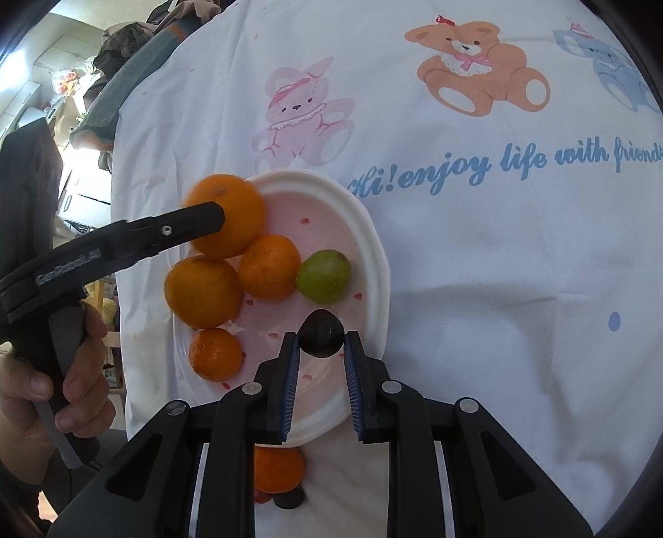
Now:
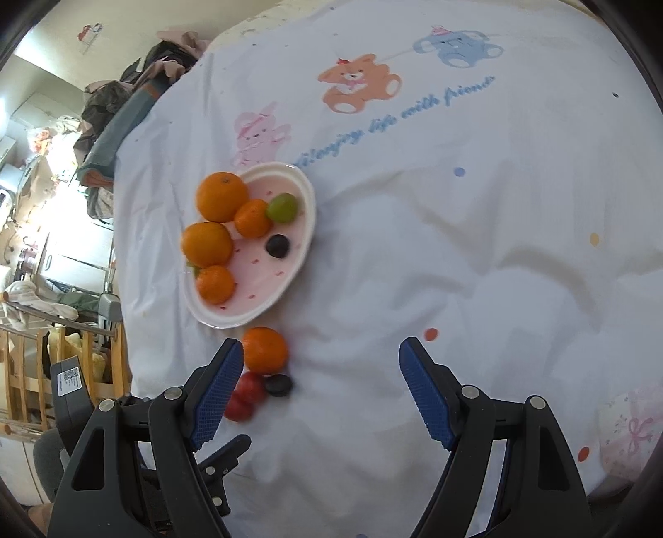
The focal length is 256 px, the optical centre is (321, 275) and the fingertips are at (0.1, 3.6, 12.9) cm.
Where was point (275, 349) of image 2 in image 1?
[287, 476]
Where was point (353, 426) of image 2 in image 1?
out of view
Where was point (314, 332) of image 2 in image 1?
[341, 470]
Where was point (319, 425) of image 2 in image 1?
out of view
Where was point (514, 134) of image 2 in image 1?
out of view
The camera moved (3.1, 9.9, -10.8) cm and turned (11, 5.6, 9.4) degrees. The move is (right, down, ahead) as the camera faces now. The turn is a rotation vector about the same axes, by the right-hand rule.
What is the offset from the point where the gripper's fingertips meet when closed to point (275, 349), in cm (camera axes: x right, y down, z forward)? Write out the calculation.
In image 1: (287, 476)
Lens distortion: too large to triangulate
Depth by eye ~ 20.7 cm
Right of the camera ~ -3.9 cm
Down from the camera ~ 6.2 cm
Offset = (right, down, depth) - fingertips = (-3.9, 6.2, 20.7) - (0.1, 3.6, 12.9) = (-4.0, 2.6, 7.8) cm
Between the fingers? no
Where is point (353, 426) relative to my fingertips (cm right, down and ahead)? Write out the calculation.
In image 1: out of view, so can't triangulate
Depth by eye ~ 16.3 cm
Right of the camera ~ 2.3 cm
Down from the camera ~ 11.1 cm
Offset = (right, down, depth) - fingertips = (2.3, 11.1, 16.3) - (0.1, 3.6, 12.9) = (2.2, 7.5, 3.4) cm
Between the fingers? no
